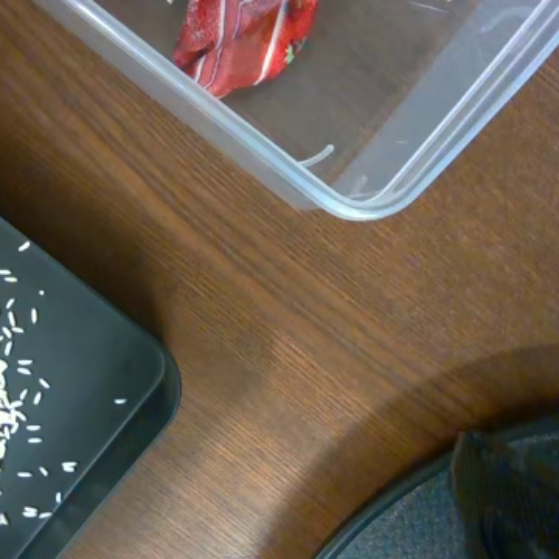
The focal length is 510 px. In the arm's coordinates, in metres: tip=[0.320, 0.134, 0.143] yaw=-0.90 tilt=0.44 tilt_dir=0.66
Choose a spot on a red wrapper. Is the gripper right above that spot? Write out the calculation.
Red wrapper: pixel (243, 39)
Going straight down, the gripper lands at: (208, 344)
Gap right in the image: about 0.013 m
Gap up in the image: about 0.135 m
Image right, in the arm's axes = (cos(yaw), sin(yaw)) = (cos(-0.90), sin(-0.90)) = (0.622, -0.783)
Image up, in the arm's axes = (-sin(yaw), cos(yaw)) = (0.783, 0.622)
Move = gap right * image right + gap up * image up = 0.013 * (0.622, -0.783) + 0.135 * (0.783, 0.622) = (0.114, 0.074) m
New position = tip + move = (0.320, 0.134) + (0.114, 0.074) = (0.434, 0.208) m
Distance to move = sqrt(0.114^2 + 0.074^2) = 0.136 m
Lined up (within 0.02 m)? 0.136 >= 0.02, so no
